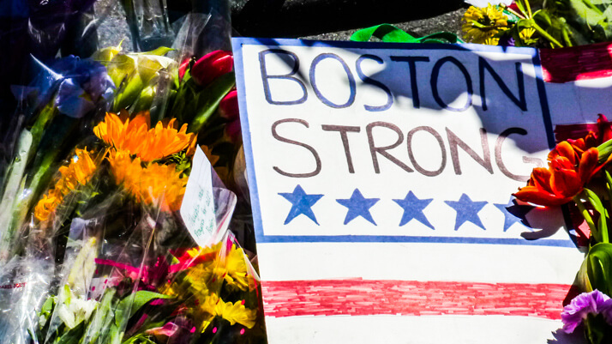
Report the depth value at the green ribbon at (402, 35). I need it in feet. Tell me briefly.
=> Roughly 5.9 ft from the viewpoint.
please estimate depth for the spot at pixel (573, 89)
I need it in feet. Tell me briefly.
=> Around 5.6 ft.
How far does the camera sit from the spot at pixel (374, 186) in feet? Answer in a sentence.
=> It's roughly 5.1 ft from the lens.
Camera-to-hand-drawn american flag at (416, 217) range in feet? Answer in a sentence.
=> It's about 5.1 ft away.
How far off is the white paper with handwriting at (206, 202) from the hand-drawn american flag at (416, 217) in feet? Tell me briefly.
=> Best guess: 1.0 ft.
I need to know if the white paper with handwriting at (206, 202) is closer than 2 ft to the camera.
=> No
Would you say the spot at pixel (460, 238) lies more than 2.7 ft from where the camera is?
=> Yes
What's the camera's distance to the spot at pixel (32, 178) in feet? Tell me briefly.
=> About 5.2 ft.
